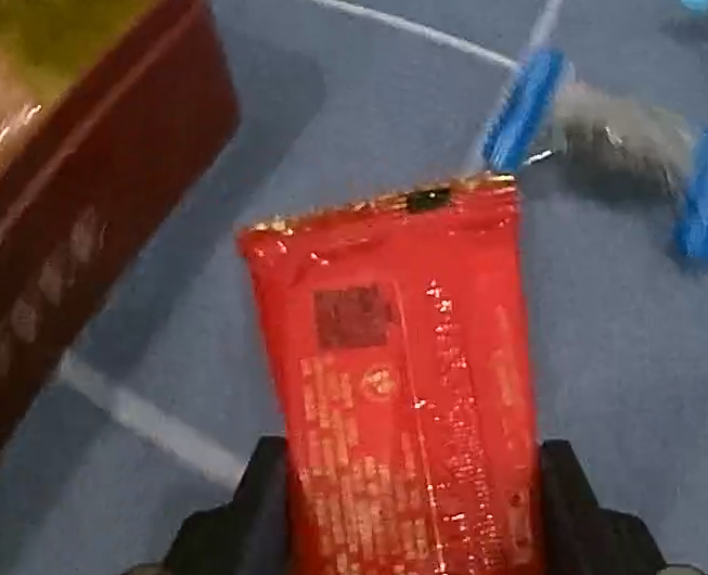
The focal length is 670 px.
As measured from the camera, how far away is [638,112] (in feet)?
0.45

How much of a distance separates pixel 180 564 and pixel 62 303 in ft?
0.23

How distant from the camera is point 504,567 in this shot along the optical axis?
10.5cm

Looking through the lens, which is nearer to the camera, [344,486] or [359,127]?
[344,486]

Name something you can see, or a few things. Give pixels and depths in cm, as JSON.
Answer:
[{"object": "red packet", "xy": [414, 386], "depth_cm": 11.6}]

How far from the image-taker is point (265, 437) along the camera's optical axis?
11.9 cm

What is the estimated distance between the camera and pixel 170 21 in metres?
0.12

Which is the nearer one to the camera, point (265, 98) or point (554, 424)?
point (554, 424)

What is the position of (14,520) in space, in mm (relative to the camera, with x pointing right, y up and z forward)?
(-76, -51, 127)

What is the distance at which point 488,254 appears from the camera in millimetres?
122

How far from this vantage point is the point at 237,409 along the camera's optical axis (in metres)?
0.14

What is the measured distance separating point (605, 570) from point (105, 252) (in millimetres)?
115

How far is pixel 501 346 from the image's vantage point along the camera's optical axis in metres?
0.12

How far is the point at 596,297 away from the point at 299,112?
0.09m

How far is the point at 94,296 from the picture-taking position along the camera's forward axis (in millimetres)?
142

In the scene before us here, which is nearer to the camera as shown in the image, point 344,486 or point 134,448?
point 344,486

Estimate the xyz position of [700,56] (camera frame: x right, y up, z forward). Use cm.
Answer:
(10.2, 6.9, 17.0)

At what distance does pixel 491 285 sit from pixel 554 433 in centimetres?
3.4
